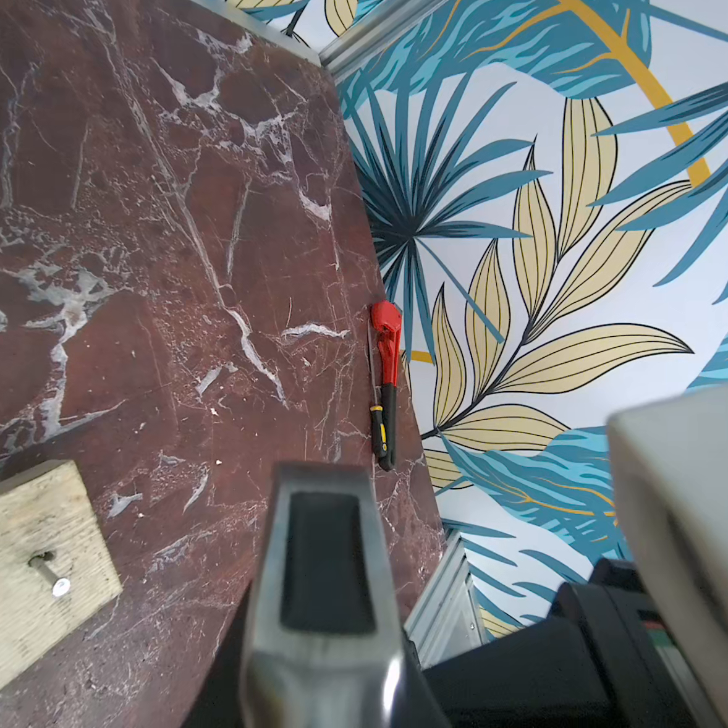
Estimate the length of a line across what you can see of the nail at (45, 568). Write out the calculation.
Actual size ≈ 2.5 cm
Edges: (35, 556), (65, 593)
Apparent size = √((65 − 35)² + (593 − 556)²) = 48 px
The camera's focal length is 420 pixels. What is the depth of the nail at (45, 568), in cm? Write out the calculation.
Depth = focal length × actual size ÷ apparent size = 420 × 2.5 ÷ 48 = 21.9 cm
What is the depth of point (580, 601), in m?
0.107
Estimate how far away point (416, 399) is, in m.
0.694
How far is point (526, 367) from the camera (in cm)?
57.9
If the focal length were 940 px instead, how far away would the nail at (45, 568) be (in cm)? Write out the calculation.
Depth = focal length × actual size ÷ apparent size = 940 × 2.5 ÷ 48 = 49.0 cm
